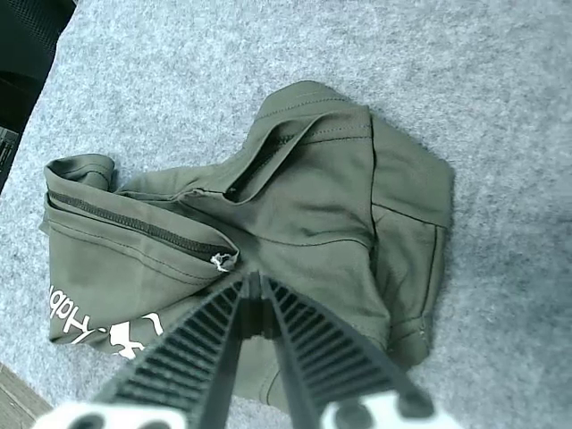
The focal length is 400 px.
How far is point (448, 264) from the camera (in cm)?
21.5
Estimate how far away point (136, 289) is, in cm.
25.4
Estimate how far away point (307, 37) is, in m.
0.27
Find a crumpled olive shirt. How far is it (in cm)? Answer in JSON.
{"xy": [340, 206], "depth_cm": 23.0}
